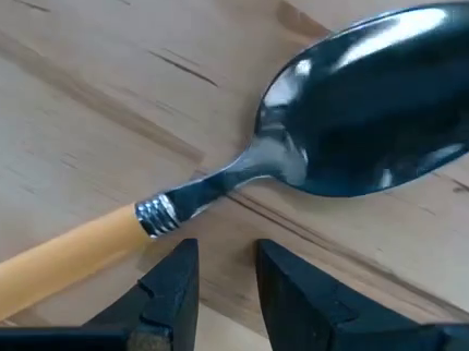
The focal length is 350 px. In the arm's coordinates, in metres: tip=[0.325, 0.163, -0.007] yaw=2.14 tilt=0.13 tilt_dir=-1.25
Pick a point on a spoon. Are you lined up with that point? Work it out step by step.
Spoon: at (395, 96)
Spot straight below the gripper: (232, 249)
Error right in the picture ≈ 0.038 m
Error up in the picture ≈ 0.047 m
Picture right, in the arm's axes = (cos(yaw), sin(yaw)) = (cos(2.14), sin(2.14)) = (-0.539, 0.842)
Picture up, in the arm's axes = (-sin(yaw), cos(yaw)) = (-0.842, -0.539)
Move = error right · picture right + error up · picture up = 0.038 · (-0.539, 0.842) + 0.047 · (-0.842, -0.539) = (-0.060, 0.007) m
Goal = tip + move = (0.325, 0.163) + (-0.060, 0.007) = (0.265, 0.170) m
Length of the move = √((-0.060)² + 0.007²) = 0.060 m
Lined up (within 0.02 m)? 0.060 ≥ 0.02, so no
